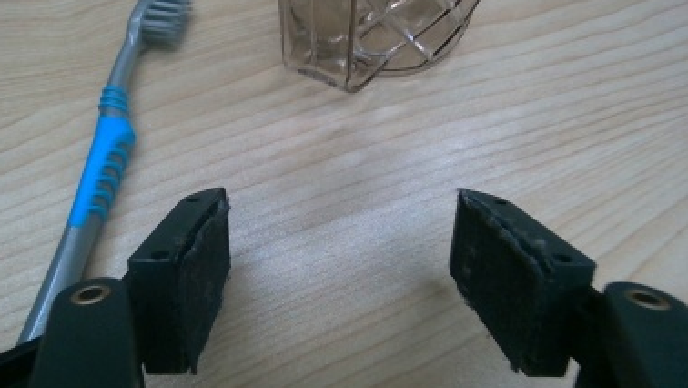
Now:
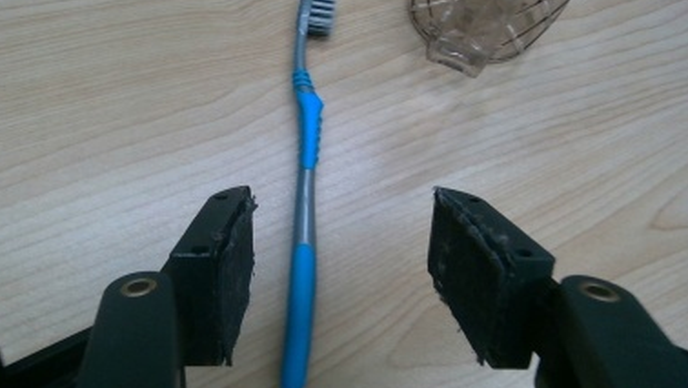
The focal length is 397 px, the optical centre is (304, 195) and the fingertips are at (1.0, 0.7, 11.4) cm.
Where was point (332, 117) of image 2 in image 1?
[155, 150]
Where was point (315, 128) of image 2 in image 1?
[101, 166]
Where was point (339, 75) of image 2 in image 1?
[180, 94]
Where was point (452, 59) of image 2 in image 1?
[324, 71]
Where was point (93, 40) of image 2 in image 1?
out of view
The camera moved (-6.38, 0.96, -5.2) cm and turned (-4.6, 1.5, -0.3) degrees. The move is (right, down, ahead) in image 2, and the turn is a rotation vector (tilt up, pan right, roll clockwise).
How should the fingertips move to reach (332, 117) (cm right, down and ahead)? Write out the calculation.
Match in image 1: (155, 150)
Lens distortion: small
With the camera's turn undone = (155, 150) rotated by (4.6, -1.5, 0.3) degrees = (141, 116)
Shift in x = 141 - 332 = -191 px
Pixels from centre = 141 - 304 = -163 px
Depth = (focal length * move right - pixels from centre * move ahead) / shift = (397 * (-6.38) - (-163) * (-5.2)) / (-191) = (-2532.86 - 847.6) / (-191) = -3380.46 / (-191) = 17.7 cm
Right of the camera = (x - centre x) * depth / focal length = (332 - 304) * 17.7 / 397 = 1.2 cm
Down from the camera = (y - centre y) * depth / focal length = (117 - 195) * 17.7 / 397 = -3.5 cm
From the fingertips = (right, down, depth) - fingertips = (1.2, -3.5, 17.7) - (1.0, 0.7, 11.4) = (0.2, -4.2, 6.3) cm
Between the fingers? no
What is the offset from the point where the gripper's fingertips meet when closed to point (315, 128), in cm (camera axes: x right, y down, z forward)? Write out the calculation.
Match in image 1: (101, 166)
Lens distortion: small
With the camera's turn undone = (101, 166) rotated by (4.6, -1.5, 0.3) degrees = (86, 132)
Shift in x = 86 - 315 = -229 px
Pixels from centre = 86 - 304 = -218 px
Depth = (focal length * move right - pixels from centre * move ahead) / shift = (397 * (-6.38) - (-218) * (-5.2)) / (-229) = (-2532.86 - 1133.6) / (-229) = -3666.46 / (-229) = 16.0 cm
Right of the camera = (x - centre x) * depth / focal length = (315 - 304) * 16.0 / 397 = 0.4 cm
Down from the camera = (y - centre y) * depth / focal length = (128 - 195) * 16.0 / 397 = -2.7 cm
From the fingertips = (right, down, depth) - fingertips = (0.4, -2.7, 16.0) - (1.0, 0.7, 11.4) = (-0.6, -3.4, 4.6) cm
Between the fingers? no
